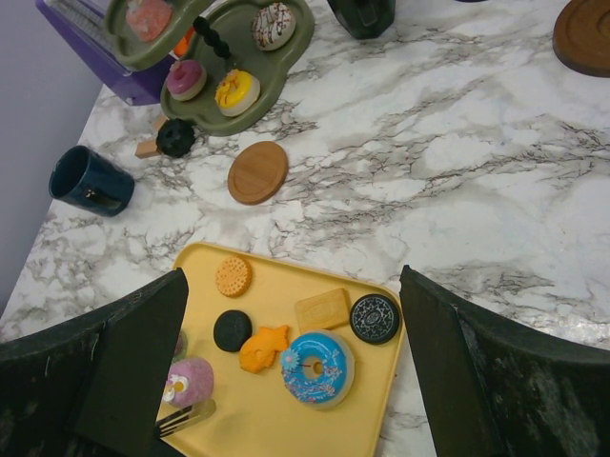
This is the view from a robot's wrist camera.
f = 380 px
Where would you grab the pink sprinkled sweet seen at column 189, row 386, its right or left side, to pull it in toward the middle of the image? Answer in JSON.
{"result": "right"}
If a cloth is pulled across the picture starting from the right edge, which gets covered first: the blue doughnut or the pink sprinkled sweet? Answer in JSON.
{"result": "the blue doughnut"}
